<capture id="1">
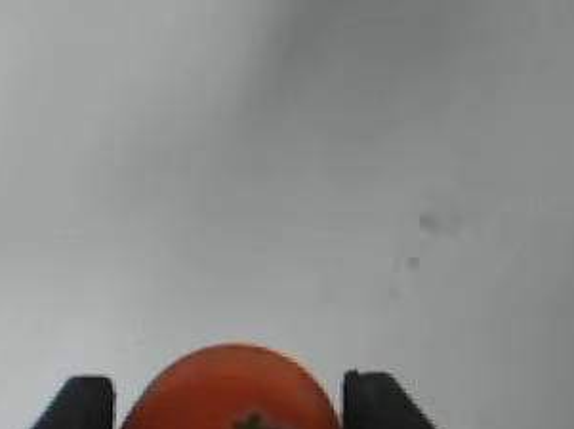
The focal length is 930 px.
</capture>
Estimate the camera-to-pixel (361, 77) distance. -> 17.9 cm.
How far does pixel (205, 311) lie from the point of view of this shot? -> 18.3 cm.
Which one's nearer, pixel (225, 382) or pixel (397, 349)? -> Pixel (225, 382).
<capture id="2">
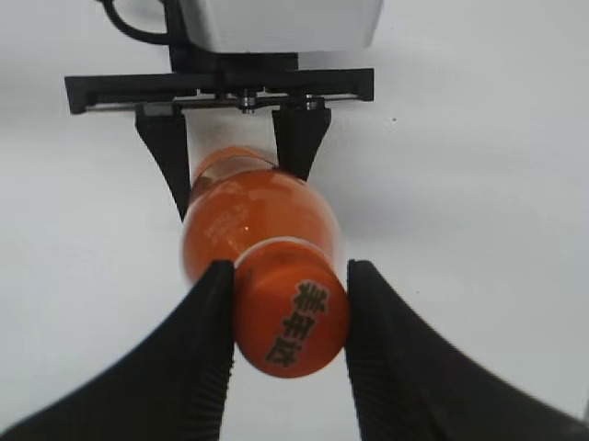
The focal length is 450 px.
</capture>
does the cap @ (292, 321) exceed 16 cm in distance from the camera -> No.
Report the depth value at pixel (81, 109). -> 21.5 cm.
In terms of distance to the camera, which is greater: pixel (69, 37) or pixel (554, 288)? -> Pixel (554, 288).
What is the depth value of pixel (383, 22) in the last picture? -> 34.7 cm.
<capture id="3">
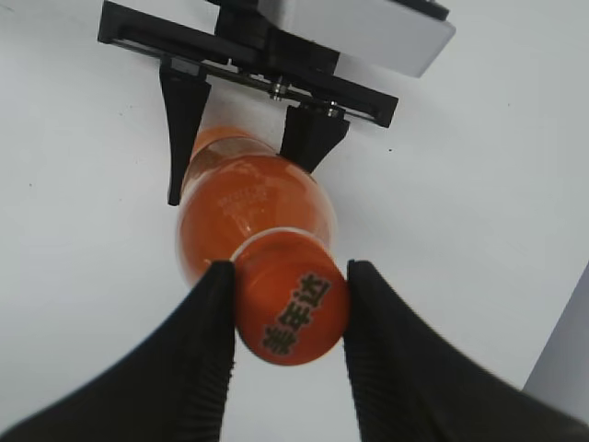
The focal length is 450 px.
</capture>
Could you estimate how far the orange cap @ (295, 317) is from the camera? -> 10.4 cm.
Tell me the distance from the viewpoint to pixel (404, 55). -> 16.3 cm.
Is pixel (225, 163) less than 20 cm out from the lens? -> Yes.
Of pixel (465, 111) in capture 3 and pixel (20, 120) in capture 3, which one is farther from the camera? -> Pixel (465, 111) in capture 3.
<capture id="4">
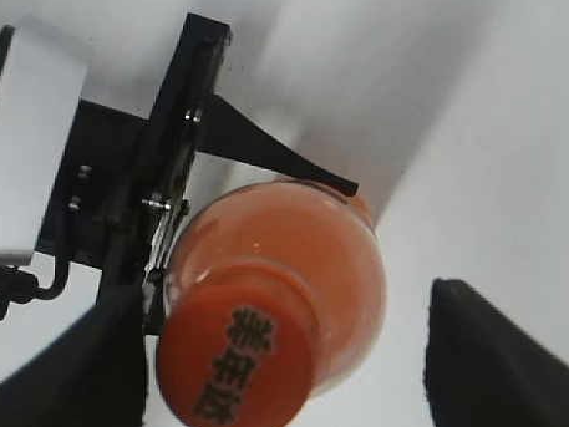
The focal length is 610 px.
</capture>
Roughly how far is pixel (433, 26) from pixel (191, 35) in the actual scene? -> 14.5 cm.
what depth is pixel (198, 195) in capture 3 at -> 15.4 cm.
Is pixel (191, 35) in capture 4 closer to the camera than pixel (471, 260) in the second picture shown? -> Yes.
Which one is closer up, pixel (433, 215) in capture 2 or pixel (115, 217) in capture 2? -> Pixel (115, 217) in capture 2.
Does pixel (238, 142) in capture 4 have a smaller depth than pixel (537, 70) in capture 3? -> Yes.
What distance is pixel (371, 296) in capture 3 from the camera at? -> 9.7 cm.
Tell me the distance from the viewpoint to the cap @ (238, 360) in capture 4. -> 10.4 cm.
